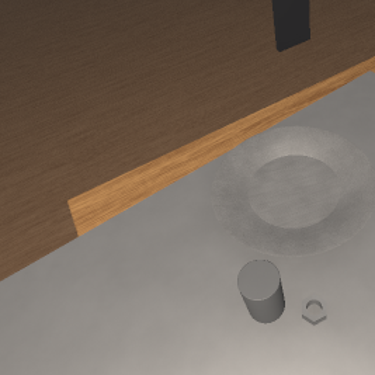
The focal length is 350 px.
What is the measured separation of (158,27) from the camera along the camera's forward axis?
2.33m

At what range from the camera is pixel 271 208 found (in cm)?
44.7

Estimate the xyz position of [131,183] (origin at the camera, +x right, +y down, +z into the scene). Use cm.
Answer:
(-7.2, -0.6, 55.5)

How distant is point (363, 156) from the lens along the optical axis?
438 millimetres

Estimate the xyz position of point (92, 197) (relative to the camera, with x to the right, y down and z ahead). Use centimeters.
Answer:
(-12.5, 1.4, 55.9)

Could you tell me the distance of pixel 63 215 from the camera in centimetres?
150.5

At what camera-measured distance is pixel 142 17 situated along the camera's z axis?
97.02 inches

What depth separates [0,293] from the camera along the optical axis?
1.622 feet

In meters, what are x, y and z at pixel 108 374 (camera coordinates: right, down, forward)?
(-0.072, 0.190, 0.388)

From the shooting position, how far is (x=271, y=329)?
35.7 centimetres

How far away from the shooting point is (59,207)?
154.0cm

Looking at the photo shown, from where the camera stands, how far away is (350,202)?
409 mm
